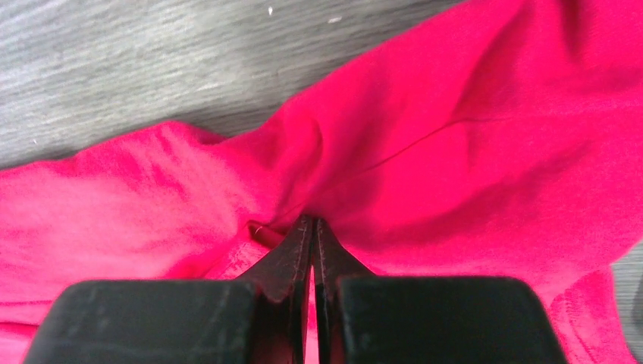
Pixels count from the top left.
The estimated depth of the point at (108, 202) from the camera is 159 millimeters.
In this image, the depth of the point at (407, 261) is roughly 136 millimeters.
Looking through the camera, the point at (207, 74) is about 125 millimeters away.
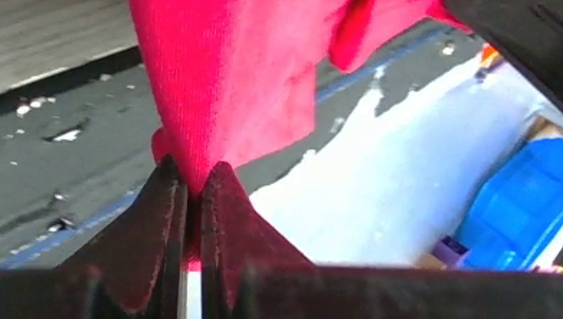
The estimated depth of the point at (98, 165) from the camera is 209 millimeters.
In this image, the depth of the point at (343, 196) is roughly 422 millimeters.
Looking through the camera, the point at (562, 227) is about 835 millimeters away.
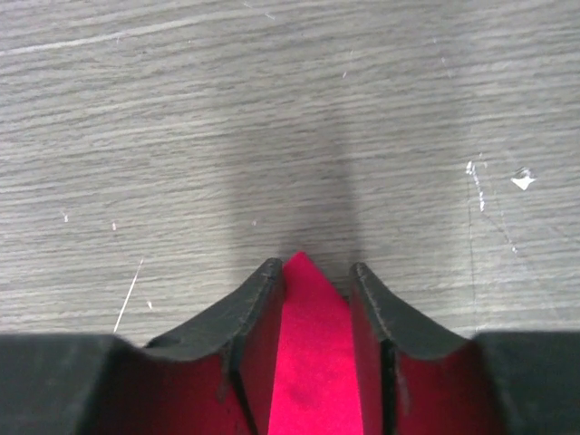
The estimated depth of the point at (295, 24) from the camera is 141 millimeters.
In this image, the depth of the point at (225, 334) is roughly 80 millimeters.
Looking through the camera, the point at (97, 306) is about 170 millimeters away.
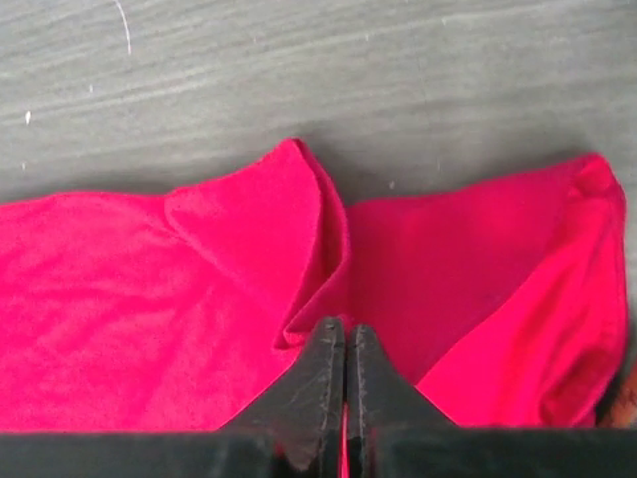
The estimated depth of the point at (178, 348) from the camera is 315 millimeters.
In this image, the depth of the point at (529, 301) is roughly 225 millimeters.
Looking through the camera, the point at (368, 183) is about 261 millimeters away.
